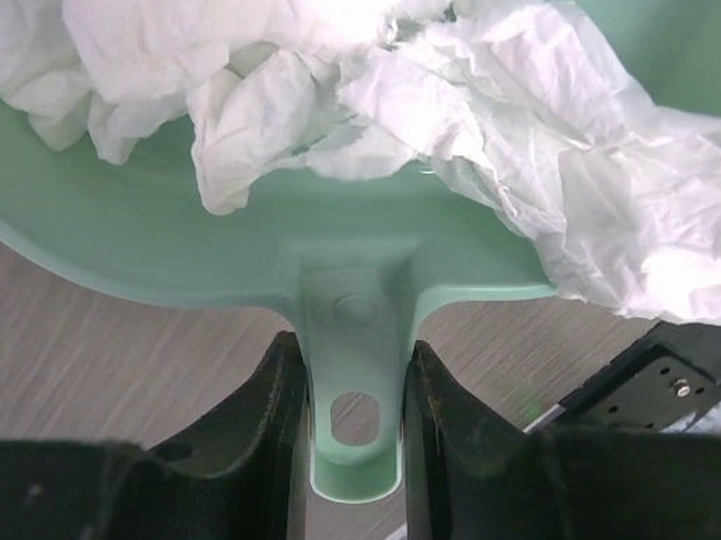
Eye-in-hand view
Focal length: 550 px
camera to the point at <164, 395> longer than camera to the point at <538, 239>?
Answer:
Yes
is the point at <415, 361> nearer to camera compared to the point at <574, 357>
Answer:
Yes
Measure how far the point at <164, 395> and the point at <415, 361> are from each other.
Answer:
21.6 cm
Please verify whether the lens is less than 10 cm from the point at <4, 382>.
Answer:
No
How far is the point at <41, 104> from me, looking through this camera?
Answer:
10.5 cm
